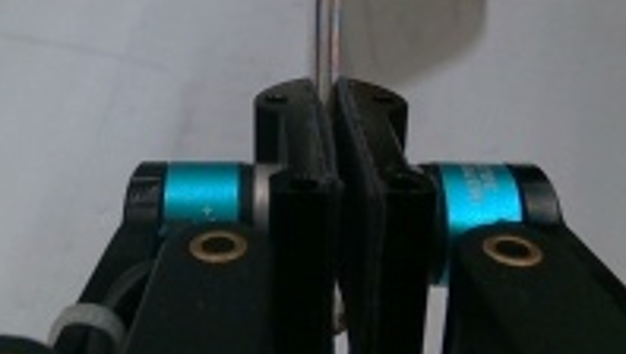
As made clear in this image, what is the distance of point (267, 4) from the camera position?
1.165ft

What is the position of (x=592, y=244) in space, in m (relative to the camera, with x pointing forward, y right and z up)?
(0.306, 0.118, -0.028)

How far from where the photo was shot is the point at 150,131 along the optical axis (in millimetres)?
313

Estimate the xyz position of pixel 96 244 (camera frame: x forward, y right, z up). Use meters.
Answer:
(0.284, -0.091, -0.028)

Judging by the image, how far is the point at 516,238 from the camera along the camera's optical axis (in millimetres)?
71

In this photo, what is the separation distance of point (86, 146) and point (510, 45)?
0.711 feet

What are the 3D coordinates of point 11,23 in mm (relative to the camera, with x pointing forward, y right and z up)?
(334, -155, 78)

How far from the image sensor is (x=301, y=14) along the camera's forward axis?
354 millimetres

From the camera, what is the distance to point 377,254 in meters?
0.073

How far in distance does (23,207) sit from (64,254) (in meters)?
0.030

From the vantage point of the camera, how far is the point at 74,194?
29.4 centimetres

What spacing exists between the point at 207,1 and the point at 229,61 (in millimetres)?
42

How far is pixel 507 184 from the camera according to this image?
0.252ft

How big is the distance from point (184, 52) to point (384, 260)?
0.282 meters

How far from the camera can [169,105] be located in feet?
1.049

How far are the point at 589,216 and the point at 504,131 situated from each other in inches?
2.07

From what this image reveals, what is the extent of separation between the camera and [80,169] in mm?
300

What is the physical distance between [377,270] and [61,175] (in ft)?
0.833
